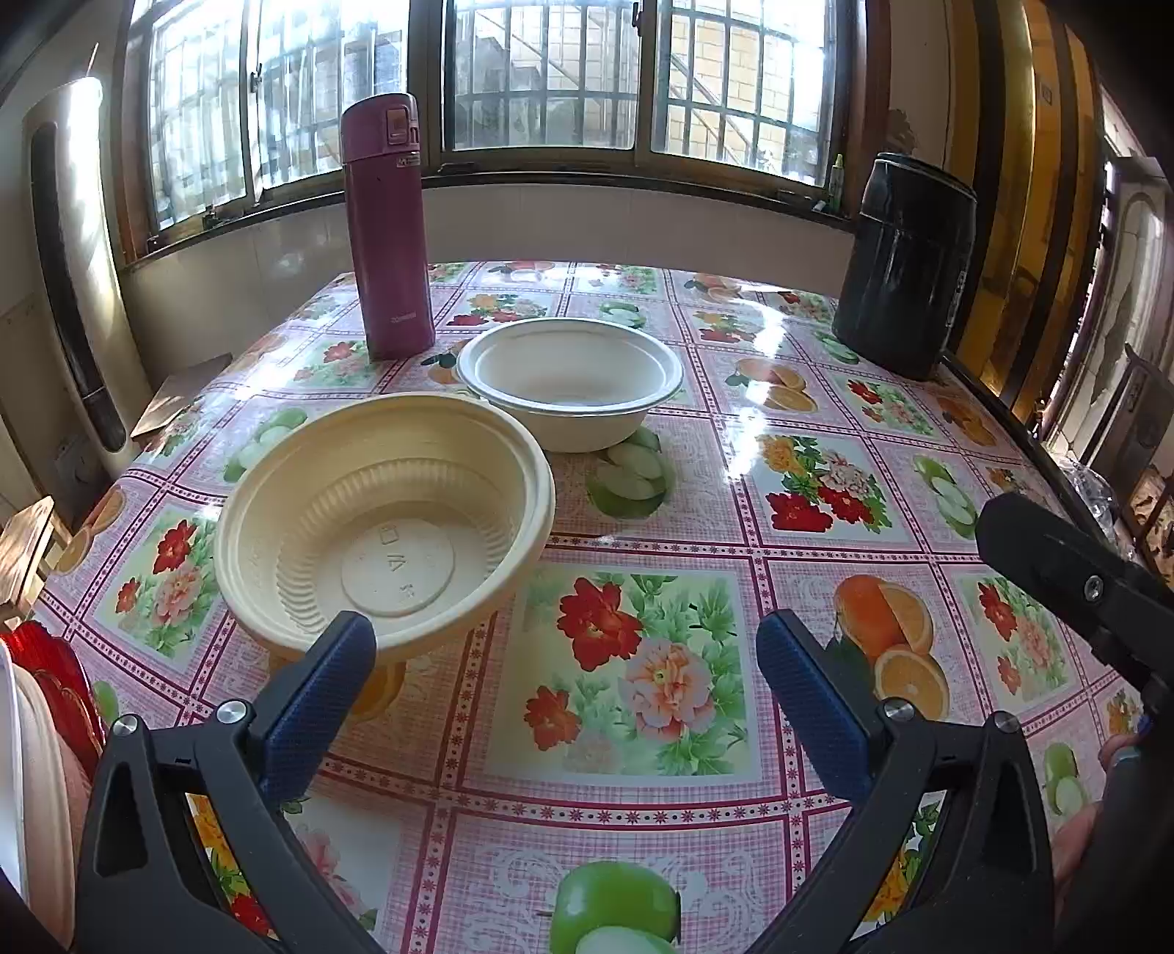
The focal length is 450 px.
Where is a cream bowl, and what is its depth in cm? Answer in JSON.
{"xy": [580, 382], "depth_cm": 30.3}
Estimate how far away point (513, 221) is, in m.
1.054
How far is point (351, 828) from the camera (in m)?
0.108
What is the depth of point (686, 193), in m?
0.977
